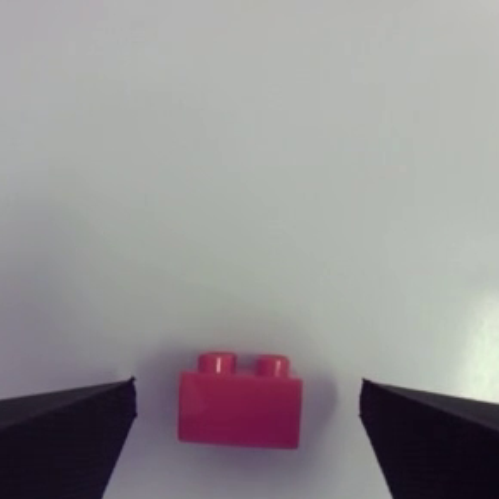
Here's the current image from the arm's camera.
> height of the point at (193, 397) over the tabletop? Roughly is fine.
It's 22 millimetres up.
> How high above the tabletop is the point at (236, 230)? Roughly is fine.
It's 0 millimetres up.
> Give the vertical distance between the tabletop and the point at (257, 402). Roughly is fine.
It's 22 millimetres up.
